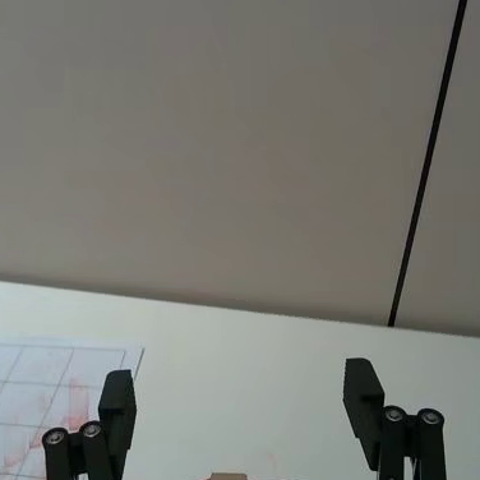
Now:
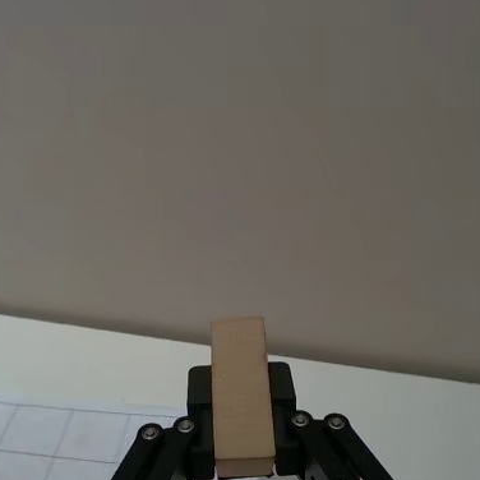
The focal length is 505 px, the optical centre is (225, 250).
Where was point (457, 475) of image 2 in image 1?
[296, 389]
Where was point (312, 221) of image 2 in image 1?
[174, 172]
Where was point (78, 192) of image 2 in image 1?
out of view
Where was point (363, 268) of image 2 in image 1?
[221, 216]
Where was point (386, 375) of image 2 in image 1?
[251, 317]
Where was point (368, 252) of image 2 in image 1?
[222, 199]
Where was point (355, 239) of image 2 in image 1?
[210, 188]
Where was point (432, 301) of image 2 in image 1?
[280, 245]
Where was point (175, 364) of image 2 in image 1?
[72, 309]
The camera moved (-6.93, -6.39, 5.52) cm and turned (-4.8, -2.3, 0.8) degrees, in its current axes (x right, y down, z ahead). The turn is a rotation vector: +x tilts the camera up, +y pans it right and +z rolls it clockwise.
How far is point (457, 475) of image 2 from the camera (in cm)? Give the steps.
In image 1: (296, 389)
Lens distortion: small
Without the rotation = (296, 389) rotated by (4.8, 2.3, -0.8) degrees = (317, 344)
Parallax in x = 317 - 457 = -140 px
Pixels from centre = 317 - 225 = 92 px
Depth = (focal length · move right - pixels from centre · move ahead) / parallax = (505 · (-6.93) - 92 · 5.52) / (-140) = (-3499.65 - 507.84) / (-140) = -4007.49 / (-140) = 28.6 cm
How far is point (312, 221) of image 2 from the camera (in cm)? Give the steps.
In image 1: (174, 172)
Lens distortion: small
Without the rotation = (174, 172) rotated by (4.8, 2.3, -0.8) degrees = (192, 129)
Parallax in x = 192 - 312 = -120 px
Pixels from centre = 192 - 225 = -33 px
Depth = (focal length · move right - pixels from centre · move ahead) / parallax = (505 · (-6.93) - (-33) · 5.52) / (-120) = (-3499.65 - (-182.16)) / (-120) = -3317.49 / (-120) = 27.6 cm
